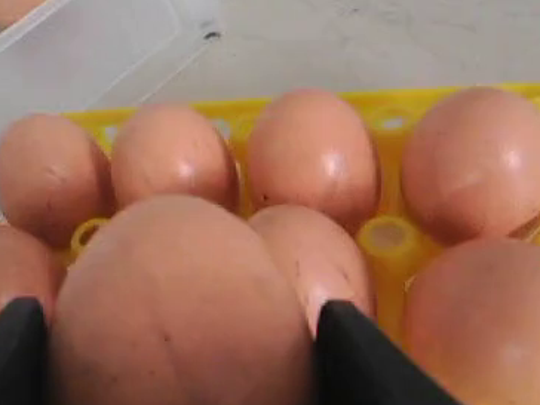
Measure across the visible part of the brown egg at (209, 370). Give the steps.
Physical span ≈ 3.6 cm
Edge pixels: (51, 370), (312, 370)
Span in the image = 312 - 51 = 261 px
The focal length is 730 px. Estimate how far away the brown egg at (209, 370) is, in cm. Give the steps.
Distance from the camera = focal length × physical span / span in the image = 730 × 3.6 / 261 = 10.1 cm
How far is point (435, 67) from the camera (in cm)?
31.3
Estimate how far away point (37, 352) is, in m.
0.11
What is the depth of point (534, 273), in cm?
16.4
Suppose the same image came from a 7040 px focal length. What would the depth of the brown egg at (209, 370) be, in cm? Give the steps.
Distance from the camera = focal length × physical span / span in the image = 7040 × 3.6 / 261 = 97.1 cm
